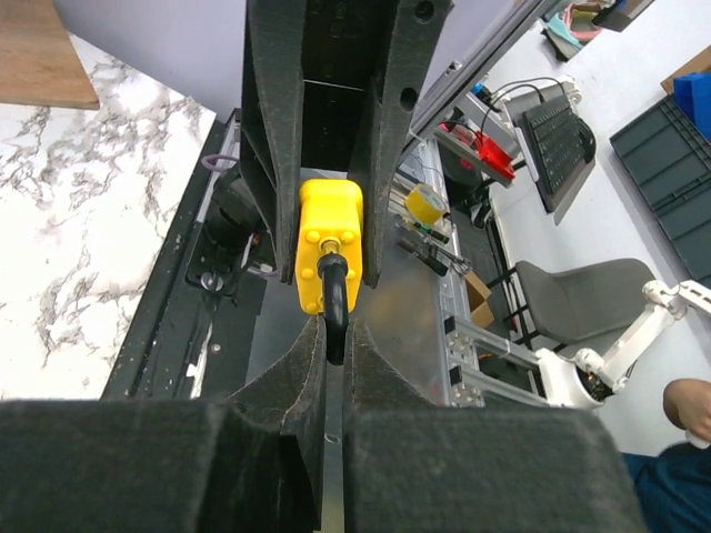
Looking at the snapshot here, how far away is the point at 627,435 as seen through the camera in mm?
1952

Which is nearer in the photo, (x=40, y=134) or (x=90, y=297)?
(x=90, y=297)

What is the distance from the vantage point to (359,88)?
20.2 cm

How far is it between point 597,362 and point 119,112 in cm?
99.1

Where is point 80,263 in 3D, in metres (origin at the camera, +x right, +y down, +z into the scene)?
(-0.333, -0.010, 0.516)

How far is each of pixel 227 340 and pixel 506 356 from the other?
615 millimetres

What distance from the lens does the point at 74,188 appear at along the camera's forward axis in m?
0.561

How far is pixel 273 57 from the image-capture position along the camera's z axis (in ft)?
0.539

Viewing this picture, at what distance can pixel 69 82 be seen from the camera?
0.626m

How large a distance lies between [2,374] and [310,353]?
46.2cm

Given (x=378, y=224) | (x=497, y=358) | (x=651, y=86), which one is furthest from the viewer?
(x=651, y=86)

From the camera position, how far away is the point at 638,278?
6.691ft

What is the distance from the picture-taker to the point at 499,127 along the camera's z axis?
793mm

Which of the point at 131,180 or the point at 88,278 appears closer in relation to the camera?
the point at 88,278

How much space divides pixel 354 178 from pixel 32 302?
0.437 metres

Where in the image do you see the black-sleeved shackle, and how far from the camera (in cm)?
(334, 305), 14.2 cm

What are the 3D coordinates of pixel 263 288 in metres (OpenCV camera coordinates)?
(-0.143, 0.025, 0.656)

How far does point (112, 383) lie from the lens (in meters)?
0.471
